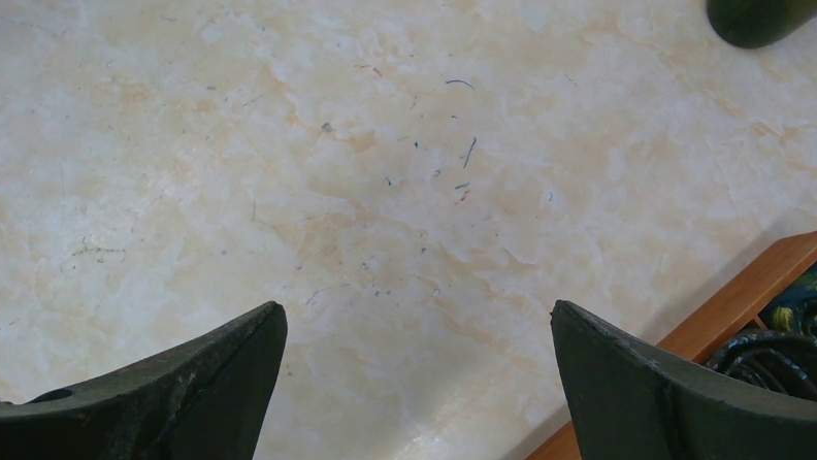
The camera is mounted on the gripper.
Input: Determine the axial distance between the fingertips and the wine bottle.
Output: 26.7 cm
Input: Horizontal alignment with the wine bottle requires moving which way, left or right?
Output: Right
